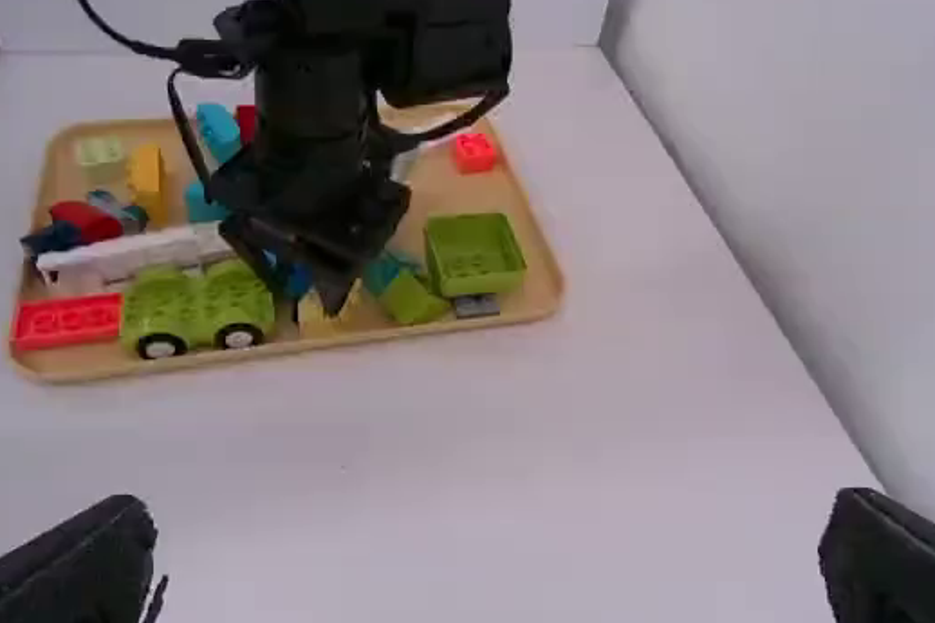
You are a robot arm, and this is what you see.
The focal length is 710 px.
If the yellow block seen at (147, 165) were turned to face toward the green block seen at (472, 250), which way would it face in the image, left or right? Right.
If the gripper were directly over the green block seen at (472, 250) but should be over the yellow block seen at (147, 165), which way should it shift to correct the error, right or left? Left.
